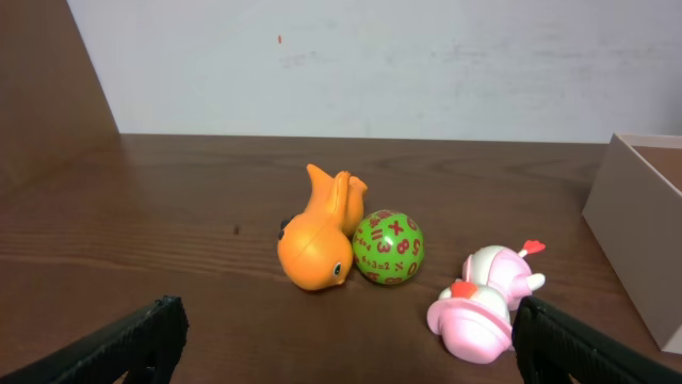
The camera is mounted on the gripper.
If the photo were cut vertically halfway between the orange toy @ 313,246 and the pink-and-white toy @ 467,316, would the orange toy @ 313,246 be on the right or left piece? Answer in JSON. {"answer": "left"}
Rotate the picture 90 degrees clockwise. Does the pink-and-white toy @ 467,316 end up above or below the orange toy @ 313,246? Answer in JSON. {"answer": "below"}
